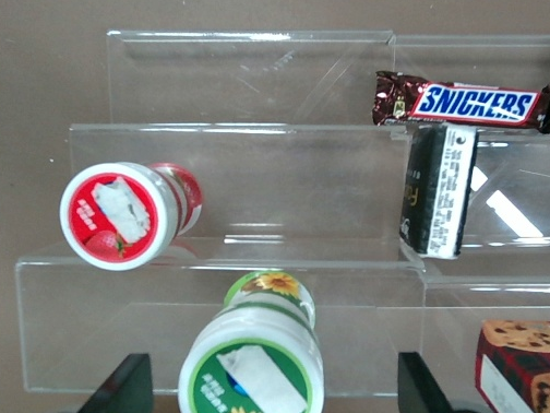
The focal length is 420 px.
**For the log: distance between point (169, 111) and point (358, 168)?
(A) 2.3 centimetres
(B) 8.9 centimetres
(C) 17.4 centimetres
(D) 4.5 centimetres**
(C)

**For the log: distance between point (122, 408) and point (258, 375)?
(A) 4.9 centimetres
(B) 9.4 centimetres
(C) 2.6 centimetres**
(A)

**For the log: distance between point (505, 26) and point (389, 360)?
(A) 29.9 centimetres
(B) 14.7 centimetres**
(A)

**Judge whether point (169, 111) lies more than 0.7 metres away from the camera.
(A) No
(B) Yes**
(A)

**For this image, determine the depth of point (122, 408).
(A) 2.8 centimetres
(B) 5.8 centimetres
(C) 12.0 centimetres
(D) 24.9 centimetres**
(C)

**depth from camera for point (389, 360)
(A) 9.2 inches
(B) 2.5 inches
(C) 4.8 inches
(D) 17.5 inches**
(A)

